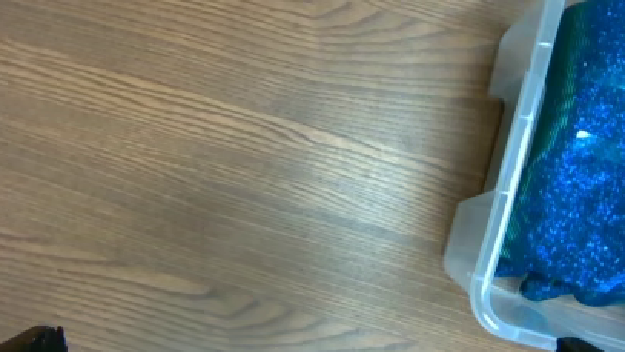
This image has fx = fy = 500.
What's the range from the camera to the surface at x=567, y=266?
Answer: Around 34.0cm.
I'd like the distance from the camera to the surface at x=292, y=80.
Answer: Around 45.7cm.
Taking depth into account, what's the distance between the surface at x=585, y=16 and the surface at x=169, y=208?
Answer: Around 35.9cm.
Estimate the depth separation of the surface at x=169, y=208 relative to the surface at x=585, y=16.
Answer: Around 11.1cm.
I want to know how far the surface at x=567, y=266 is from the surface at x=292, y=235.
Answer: Around 22.1cm.
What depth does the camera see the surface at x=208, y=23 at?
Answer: Around 45.8cm.
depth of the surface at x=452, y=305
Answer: Around 45.0cm.
